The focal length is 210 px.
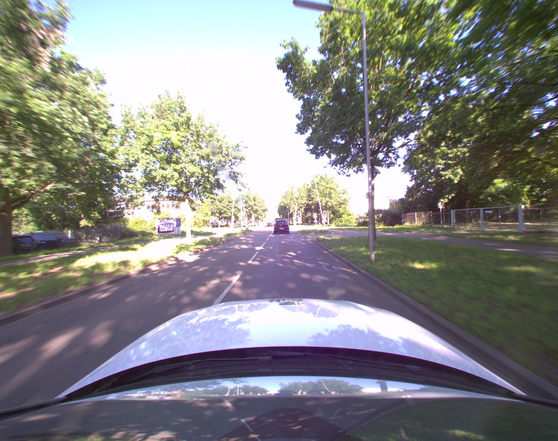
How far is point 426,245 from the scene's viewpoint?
29.7 ft

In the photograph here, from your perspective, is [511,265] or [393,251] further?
[393,251]

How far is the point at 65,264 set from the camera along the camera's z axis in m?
8.17

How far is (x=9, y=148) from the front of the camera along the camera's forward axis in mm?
5358

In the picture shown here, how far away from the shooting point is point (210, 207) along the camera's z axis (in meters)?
54.9

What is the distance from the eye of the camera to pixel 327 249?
1040 cm

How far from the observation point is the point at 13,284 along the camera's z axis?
565cm

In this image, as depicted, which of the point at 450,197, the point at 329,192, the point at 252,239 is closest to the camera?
the point at 252,239

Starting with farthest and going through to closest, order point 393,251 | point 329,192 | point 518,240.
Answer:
1. point 329,192
2. point 518,240
3. point 393,251

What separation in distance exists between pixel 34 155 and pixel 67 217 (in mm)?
23929

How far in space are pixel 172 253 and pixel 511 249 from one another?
1423cm

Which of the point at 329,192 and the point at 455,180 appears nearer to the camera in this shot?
the point at 455,180

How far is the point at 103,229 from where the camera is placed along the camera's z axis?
956 inches

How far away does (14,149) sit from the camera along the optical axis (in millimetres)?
5526

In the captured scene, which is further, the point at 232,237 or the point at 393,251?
the point at 232,237

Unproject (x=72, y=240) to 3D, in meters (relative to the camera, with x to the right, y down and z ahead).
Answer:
(-18.72, 1.90, 18.60)

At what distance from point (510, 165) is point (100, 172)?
23.9m

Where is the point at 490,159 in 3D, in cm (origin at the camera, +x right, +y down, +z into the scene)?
(1204, -342, 1210)

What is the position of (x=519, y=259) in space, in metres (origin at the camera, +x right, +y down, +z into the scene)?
(6.90, 1.17, 6.09)

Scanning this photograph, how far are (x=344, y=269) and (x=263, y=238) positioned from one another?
12.7 m

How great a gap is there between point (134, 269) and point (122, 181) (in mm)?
12780

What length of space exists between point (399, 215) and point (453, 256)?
76.0ft

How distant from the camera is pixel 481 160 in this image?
11.9 metres
